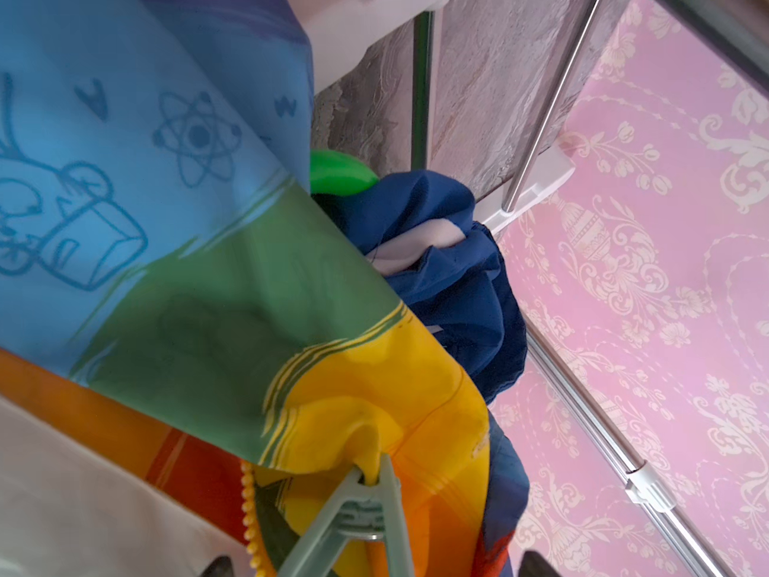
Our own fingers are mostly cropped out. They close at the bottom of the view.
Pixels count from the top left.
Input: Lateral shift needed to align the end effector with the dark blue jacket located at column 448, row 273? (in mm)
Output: right by 37 millimetres
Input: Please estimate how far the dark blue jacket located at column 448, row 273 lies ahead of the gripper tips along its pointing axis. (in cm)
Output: roughly 14.3 centimetres
